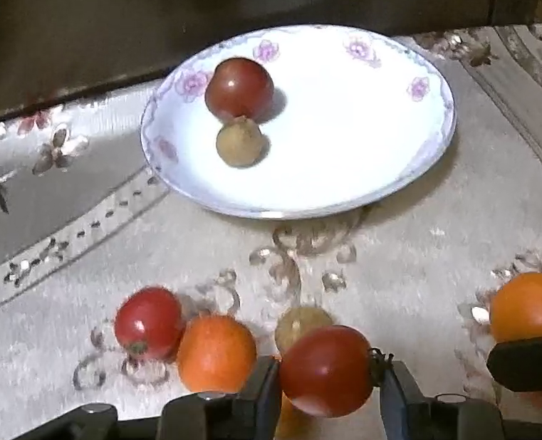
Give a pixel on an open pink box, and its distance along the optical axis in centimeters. I can't see the open pink box here.
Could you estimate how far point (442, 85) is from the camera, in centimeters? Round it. 29cm
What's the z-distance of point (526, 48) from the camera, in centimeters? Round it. 37cm
